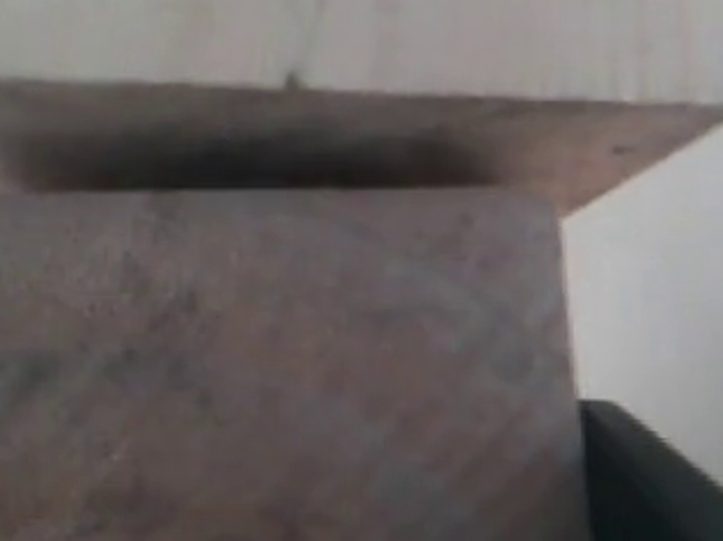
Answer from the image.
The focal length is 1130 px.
| the point at (x=478, y=406) depth from viewpoint (centimeters) | 10.5 |
| direct distance the point at (x=570, y=90)–the point at (x=47, y=530) (centimeters) | 5.9 |
| the point at (x=129, y=324) depth (from camera) (centimeters) | 10.1 |
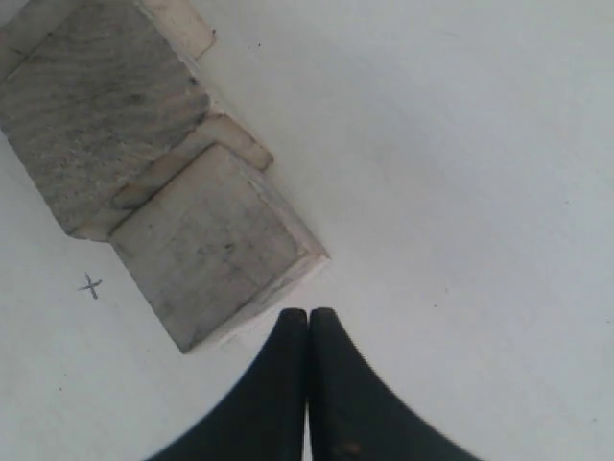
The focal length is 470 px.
| the point at (x=357, y=372) depth from viewpoint (centimeters) | 8.6 |
| direct distance the point at (x=529, y=172)–the point at (x=357, y=372) (centimeters) | 9.0 |
| the point at (x=306, y=446) depth (from camera) (centimeters) | 14.2 |
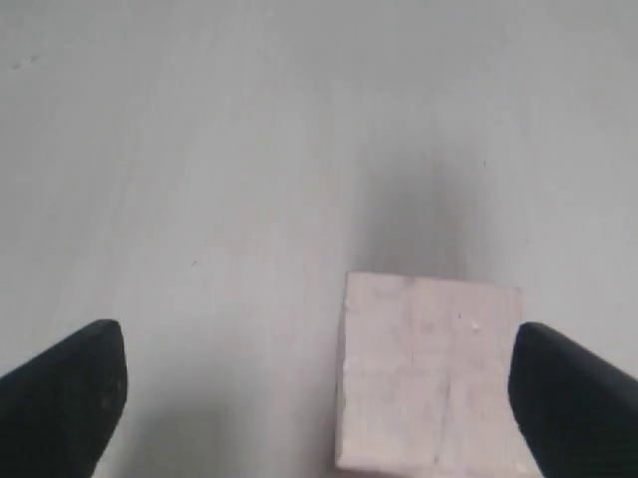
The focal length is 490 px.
| the point at (x=186, y=240) depth from viewpoint (centimeters) | 32.1 |
| direct distance the point at (x=607, y=346)–the point at (x=355, y=145) (centimeters) | 20.3 |
| the point at (x=395, y=439) depth (from camera) (centimeters) | 18.8 |
